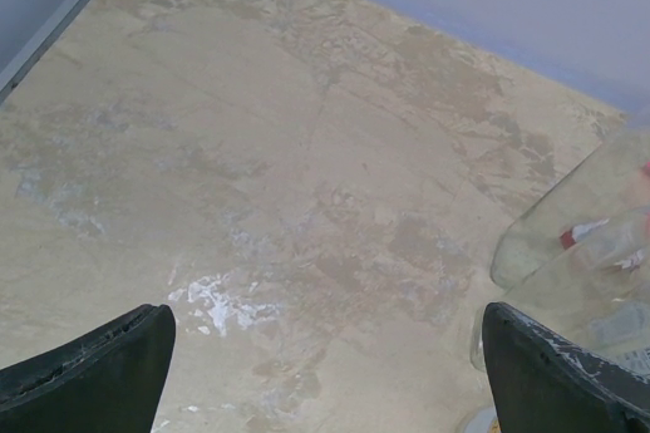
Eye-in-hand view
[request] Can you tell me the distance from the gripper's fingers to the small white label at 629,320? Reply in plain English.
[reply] Distance from the fingertips to the small white label at 629,320: 21.2cm.
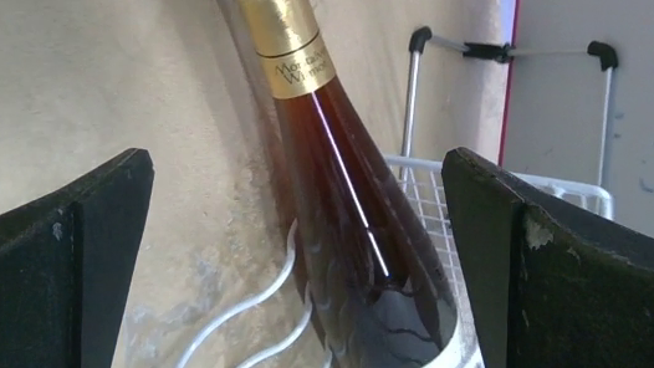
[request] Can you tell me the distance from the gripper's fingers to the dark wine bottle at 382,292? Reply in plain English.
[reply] Distance from the fingertips to the dark wine bottle at 382,292: 14.2cm.
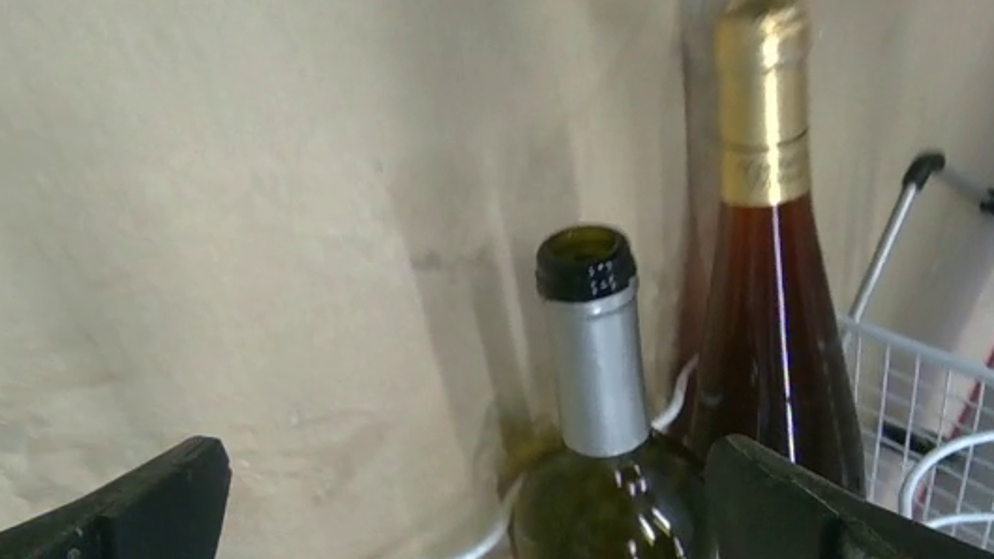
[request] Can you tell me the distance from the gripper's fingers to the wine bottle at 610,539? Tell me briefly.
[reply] Distance from the fingertips to the wine bottle at 610,539: 13.1cm.
